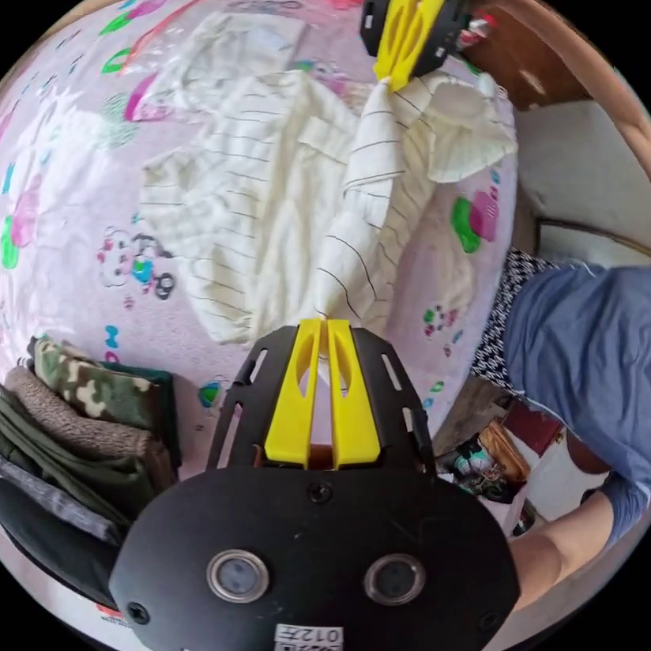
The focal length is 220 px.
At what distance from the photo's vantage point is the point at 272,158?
7.12 inches

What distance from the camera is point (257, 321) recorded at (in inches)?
8.45

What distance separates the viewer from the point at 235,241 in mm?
195

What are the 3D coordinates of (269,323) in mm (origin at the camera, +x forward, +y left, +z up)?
(220, 56, 2)

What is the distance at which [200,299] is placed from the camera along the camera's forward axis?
0.639ft

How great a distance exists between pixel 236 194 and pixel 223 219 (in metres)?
0.03

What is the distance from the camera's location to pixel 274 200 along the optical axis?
0.20 m

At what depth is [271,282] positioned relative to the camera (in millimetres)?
213

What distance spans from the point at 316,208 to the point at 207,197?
111 millimetres

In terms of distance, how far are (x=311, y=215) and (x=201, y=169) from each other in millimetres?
124

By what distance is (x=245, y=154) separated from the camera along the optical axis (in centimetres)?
17.3

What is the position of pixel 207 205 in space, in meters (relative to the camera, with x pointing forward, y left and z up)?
(0.178, 0.113, 0.117)

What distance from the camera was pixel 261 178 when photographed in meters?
0.19

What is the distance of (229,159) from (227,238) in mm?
84

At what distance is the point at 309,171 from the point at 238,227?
3.75 inches

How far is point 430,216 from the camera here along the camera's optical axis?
0.29 m

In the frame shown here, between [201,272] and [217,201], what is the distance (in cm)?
7.1

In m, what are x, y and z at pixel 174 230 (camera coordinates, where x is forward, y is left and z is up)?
(0.175, 0.147, 0.094)
